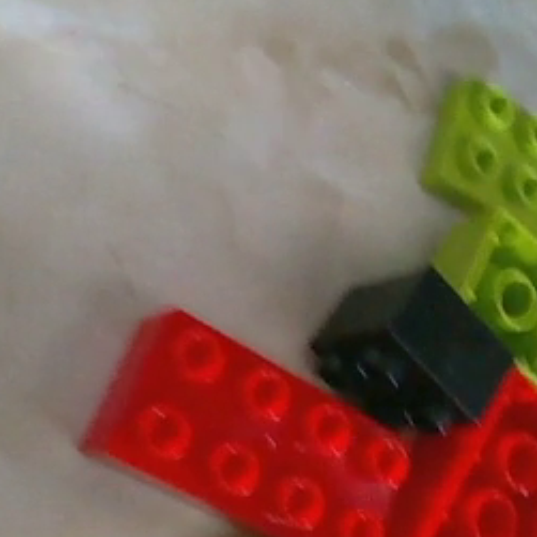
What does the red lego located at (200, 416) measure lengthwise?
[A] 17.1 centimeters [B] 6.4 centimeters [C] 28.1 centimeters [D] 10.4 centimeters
[B]

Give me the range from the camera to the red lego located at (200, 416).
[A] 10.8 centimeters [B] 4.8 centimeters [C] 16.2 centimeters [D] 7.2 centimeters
[C]

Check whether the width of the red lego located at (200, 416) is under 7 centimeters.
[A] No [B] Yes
[B]

